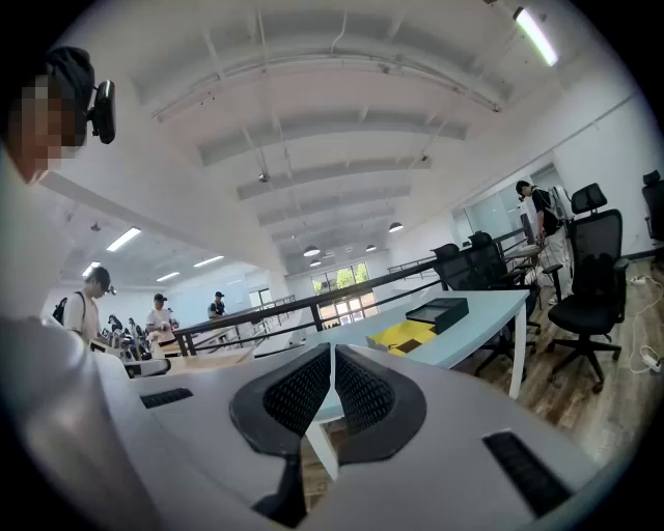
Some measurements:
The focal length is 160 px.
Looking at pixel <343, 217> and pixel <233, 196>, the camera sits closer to pixel <233, 196>.
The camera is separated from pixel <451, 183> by 3.58 m.
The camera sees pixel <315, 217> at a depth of 5.28 m.
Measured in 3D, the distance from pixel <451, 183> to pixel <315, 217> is 4.42 m.
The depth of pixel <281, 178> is 3.30 m.
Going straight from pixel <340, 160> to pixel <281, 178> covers 1.44 m.
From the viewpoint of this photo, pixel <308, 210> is 4.71 m away.
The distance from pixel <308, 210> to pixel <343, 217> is 1.53 m.
